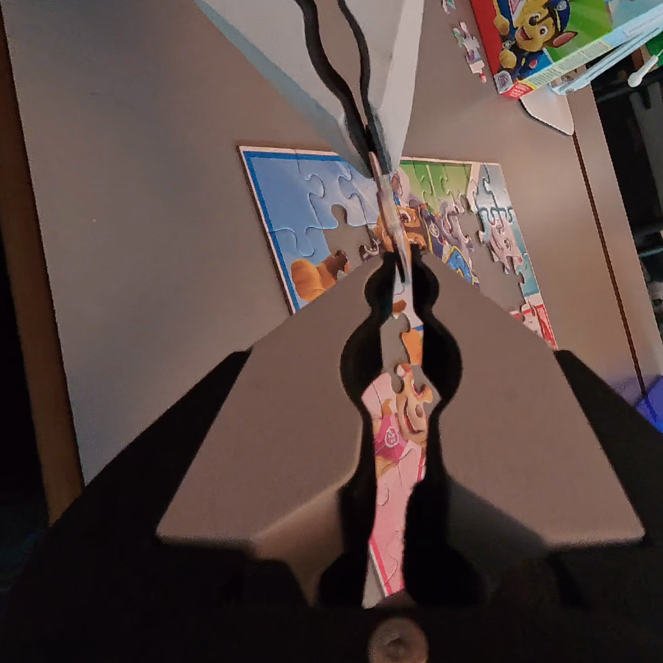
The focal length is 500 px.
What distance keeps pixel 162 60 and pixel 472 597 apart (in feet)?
0.843

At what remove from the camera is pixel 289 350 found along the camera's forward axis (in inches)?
3.79

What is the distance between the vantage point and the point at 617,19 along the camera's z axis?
0.347 metres

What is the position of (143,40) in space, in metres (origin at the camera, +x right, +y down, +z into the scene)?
(-0.068, -0.109, 0.194)

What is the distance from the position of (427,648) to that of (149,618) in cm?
3.1

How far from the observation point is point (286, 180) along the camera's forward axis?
9.00 inches

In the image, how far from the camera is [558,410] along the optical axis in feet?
0.257

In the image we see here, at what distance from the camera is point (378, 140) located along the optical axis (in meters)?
0.141

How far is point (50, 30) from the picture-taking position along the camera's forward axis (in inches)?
6.75

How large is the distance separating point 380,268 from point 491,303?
29 mm

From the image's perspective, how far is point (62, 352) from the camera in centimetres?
15.7

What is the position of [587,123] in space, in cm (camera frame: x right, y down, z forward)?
(35.9, -29.1, 63.6)

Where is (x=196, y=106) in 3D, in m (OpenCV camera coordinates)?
(-0.051, -0.090, 0.204)

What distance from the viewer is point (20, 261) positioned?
160mm

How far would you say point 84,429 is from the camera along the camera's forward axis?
0.515 ft
